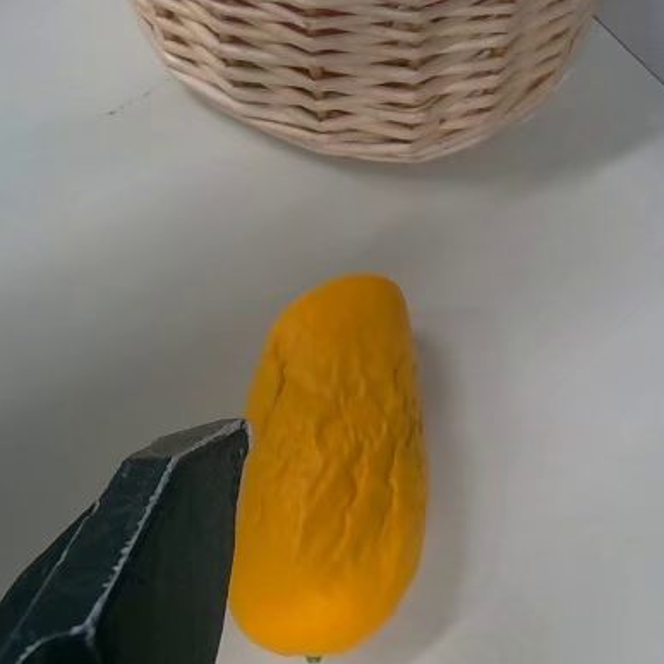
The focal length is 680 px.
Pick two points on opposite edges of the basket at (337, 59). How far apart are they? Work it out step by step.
True size ~ 15.5 cm
Endpoints: (163, 59), (568, 59)
Size in the image = 568 - 163 = 405 px
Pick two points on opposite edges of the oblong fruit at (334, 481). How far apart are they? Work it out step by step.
True size ~ 10.6 cm
Endpoints: (318, 654), (353, 276)
Size in the image = sqrt((353 - 318)**2 + (654 - 276)**2) = 380 px
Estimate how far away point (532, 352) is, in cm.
25.4
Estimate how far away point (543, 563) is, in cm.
22.2
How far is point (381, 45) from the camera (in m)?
0.213
